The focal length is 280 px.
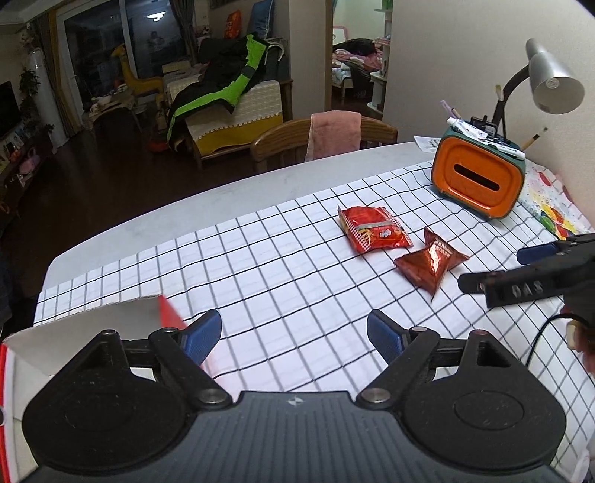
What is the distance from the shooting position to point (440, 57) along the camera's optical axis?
73.9 centimetres

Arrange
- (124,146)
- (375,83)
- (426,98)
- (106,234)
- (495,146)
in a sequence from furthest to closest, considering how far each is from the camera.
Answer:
1. (375,83)
2. (124,146)
3. (426,98)
4. (106,234)
5. (495,146)

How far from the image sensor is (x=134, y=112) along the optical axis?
8.291 ft

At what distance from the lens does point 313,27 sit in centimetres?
155.9

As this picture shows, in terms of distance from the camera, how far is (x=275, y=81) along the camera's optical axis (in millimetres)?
1682

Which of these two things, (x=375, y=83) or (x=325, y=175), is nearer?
(x=325, y=175)

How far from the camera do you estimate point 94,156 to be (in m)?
2.38

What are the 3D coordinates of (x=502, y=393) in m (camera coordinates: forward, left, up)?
(0.050, -0.054, -0.038)

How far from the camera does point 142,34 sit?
110.65 inches

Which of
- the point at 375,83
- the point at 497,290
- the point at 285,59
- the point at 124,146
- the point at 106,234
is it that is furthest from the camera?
the point at 375,83

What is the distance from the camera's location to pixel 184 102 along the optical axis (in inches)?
58.74

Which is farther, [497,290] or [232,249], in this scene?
[232,249]

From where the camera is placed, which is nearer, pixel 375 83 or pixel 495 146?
pixel 495 146

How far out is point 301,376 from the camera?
0.30 meters

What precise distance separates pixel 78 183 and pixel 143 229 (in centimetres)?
242.1

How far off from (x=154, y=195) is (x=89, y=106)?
2.02m

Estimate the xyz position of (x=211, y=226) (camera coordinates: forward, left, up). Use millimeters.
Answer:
(474, 145, 38)

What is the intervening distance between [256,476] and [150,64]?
4.86m

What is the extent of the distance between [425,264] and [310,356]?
0.658 ft

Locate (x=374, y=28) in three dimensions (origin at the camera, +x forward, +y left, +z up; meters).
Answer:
(2.801, -1.091, 2.983)

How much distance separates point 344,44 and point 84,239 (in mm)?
3673

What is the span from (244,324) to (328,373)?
0.12 metres

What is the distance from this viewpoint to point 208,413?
5.4 cm
